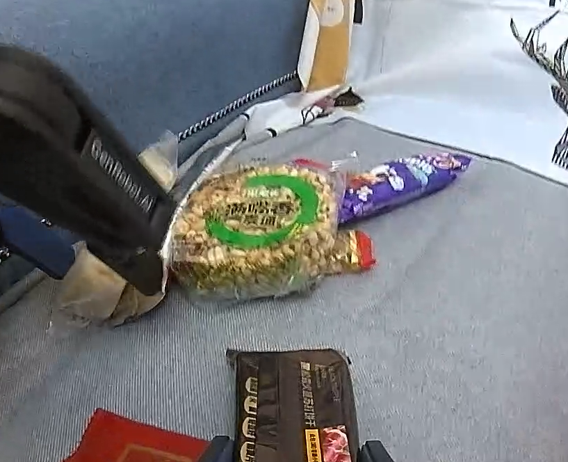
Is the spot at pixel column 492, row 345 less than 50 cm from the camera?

yes

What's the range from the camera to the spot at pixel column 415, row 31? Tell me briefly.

49.4 cm.

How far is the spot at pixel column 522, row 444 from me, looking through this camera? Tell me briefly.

Close to 17.6 cm.

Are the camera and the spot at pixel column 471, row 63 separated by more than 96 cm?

no

